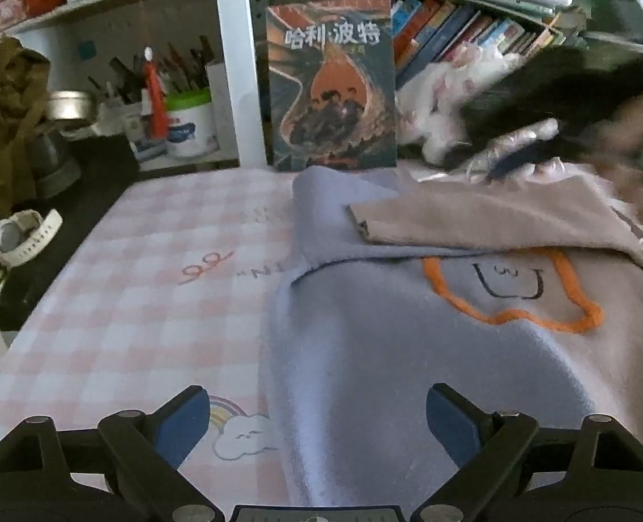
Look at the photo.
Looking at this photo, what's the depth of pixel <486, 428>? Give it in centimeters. Around 9.3 cm
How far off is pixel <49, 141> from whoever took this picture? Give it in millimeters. Around 433 mm
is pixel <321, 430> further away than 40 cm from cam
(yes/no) No
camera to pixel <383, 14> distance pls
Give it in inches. Around 18.4 in
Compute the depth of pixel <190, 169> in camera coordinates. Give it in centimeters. Around 61.7 cm
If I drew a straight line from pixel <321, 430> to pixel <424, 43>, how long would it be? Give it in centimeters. Around 57.9 cm
